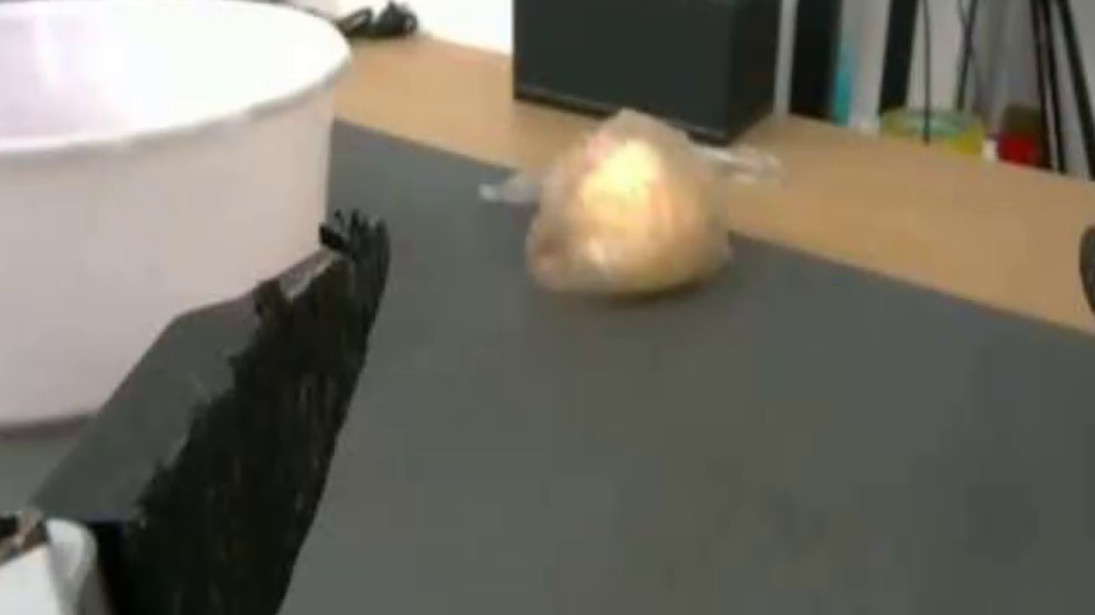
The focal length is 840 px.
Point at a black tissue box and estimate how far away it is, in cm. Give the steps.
Location: (646, 36)
Edge pixels: (514, 21), (776, 59)
Apparent size = √((776 − 514)² + (59 − 21)²) = 265 px
Real size ≈ 22.7 cm
Distance = focal length × real size / apparent size = 840 × 22.7 / 265 = 72.0 cm
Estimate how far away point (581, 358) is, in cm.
40.5
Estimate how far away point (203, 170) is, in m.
0.323
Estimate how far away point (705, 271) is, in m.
0.460
